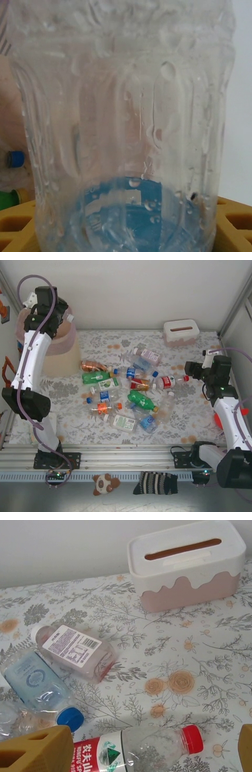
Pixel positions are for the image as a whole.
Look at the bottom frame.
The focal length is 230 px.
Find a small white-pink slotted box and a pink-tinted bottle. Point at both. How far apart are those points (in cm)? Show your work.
Small white-pink slotted box: at (185, 563), depth ≈ 36.0 cm
Pink-tinted bottle: at (75, 650), depth ≈ 35.8 cm
Gap across the image ≈ 22.1 cm
Depth gap = 36.0 - 35.8 = 0.2 cm
Straight-line distance = √(gap across the image² + depth gap²) = √(22.1² + 0.2²) = 22.1 cm
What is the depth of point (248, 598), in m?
0.412
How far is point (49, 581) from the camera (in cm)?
59.2
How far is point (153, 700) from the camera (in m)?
0.334
